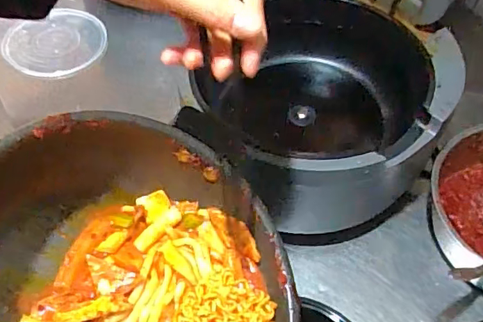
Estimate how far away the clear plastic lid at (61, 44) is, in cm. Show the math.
Endpoints: (8, 64), (104, 25)
Physical span ~ 18.0 cm
Span in pixels = sqrt((104 - 8)**2 + (64 - 25)**2) = 104 px
Focal length ~ 500 px
Depth = focal length * physical span / span in pixels = 500 * 18.0 / 104 = 86.5 cm
